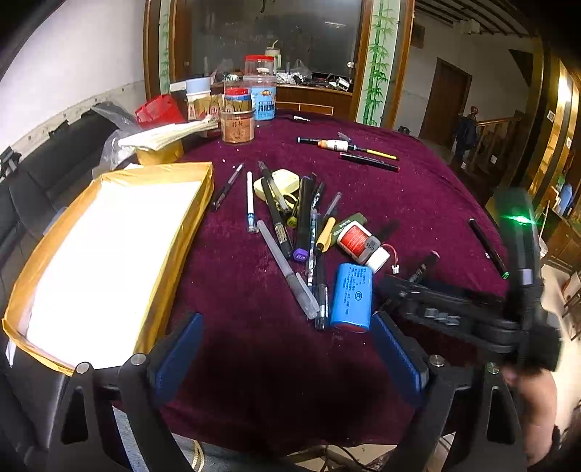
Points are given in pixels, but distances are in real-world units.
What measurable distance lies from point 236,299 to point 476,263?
356mm

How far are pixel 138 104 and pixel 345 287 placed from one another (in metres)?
2.029

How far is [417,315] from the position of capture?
0.134 m

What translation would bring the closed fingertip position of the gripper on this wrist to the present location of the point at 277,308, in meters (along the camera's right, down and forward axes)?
(-0.009, 0.018, 0.070)

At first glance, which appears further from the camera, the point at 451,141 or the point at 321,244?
the point at 451,141

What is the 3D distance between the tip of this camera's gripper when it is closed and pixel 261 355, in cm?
6.6

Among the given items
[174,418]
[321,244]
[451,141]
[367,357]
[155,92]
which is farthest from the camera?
[451,141]

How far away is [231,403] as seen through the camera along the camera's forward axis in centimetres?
13.5

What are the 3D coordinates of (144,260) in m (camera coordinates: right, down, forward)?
(-0.161, 0.011, 0.214)

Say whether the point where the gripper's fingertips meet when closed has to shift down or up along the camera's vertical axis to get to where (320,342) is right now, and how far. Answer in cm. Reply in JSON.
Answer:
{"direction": "down", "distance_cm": 4.4}

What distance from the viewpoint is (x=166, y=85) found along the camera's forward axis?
3.918ft

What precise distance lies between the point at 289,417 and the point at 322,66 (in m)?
1.656

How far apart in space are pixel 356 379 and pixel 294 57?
165.3cm

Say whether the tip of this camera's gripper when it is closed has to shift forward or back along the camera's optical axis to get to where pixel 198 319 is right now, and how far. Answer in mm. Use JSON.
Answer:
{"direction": "back", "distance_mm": 29}

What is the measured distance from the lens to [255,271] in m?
0.229

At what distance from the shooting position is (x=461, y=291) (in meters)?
0.177

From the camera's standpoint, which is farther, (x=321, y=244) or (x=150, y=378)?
(x=321, y=244)

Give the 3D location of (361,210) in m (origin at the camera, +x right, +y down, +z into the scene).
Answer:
(0.113, -0.061, 0.326)

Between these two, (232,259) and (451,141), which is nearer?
(232,259)

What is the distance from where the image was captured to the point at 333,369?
0.162 metres

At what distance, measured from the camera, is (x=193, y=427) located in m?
0.115

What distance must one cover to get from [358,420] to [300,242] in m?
0.179

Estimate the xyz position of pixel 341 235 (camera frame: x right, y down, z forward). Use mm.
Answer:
(61, -17, 245)

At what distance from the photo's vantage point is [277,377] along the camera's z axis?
154 millimetres

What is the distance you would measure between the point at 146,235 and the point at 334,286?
235 mm

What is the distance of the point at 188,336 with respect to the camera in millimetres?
89

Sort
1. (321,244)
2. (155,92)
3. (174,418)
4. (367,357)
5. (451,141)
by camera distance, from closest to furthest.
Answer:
(174,418) → (367,357) → (321,244) → (155,92) → (451,141)
